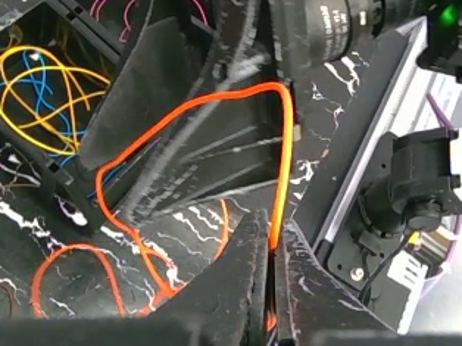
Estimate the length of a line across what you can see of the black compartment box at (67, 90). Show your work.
Actual size ≈ 12.1 cm
Edges: (14, 148), (109, 47)
Size in the image = √((109 − 14)² + (148 − 47)²) = 139 px
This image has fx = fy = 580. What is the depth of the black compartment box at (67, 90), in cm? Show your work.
Distance = focal length × actual size ÷ size in the image = 580 × 12.1 ÷ 139 = 50.5 cm
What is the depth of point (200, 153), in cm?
25.1
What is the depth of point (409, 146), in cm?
55.5
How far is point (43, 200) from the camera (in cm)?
51.7
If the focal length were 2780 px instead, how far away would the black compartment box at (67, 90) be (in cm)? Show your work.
Distance = focal length × actual size ÷ size in the image = 2780 × 12.1 ÷ 139 = 242.0 cm
